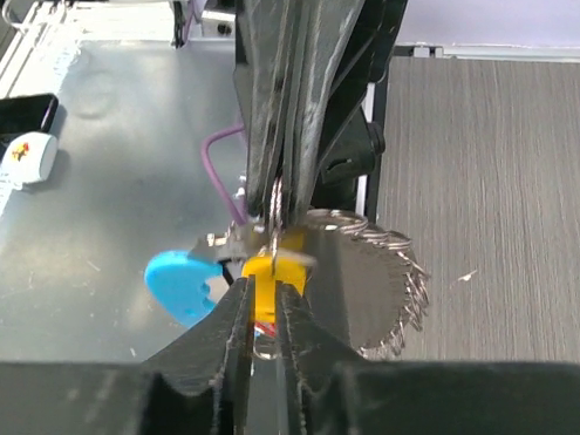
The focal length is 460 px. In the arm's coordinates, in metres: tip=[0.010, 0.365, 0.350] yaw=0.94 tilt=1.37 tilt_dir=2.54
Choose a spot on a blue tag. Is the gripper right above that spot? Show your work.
Blue tag: pixel (177, 278)
Spot straight below the gripper: (262, 292)
Offset right in the image ≈ -0.040 m
Offset up in the image ≈ 0.019 m
Image right, in the arm's axes = (cos(yaw), sin(yaw)) = (cos(0.94), sin(0.94)) = (0.590, 0.808)
Image up, in the arm's axes = (-sin(yaw), cos(yaw)) = (-0.808, 0.590)
Move = offset right × image right + offset up × image up = -0.040 × (0.590, 0.808) + 0.019 × (-0.808, 0.590) = (-0.039, -0.021) m
Goal = tip + move = (0.010, 0.365) + (-0.039, -0.021) = (-0.029, 0.344) m
Length of the move = √((-0.039)² + (-0.021)²) = 0.044 m
Lined up (within 0.02 m)? 0.044 ≥ 0.02, so no
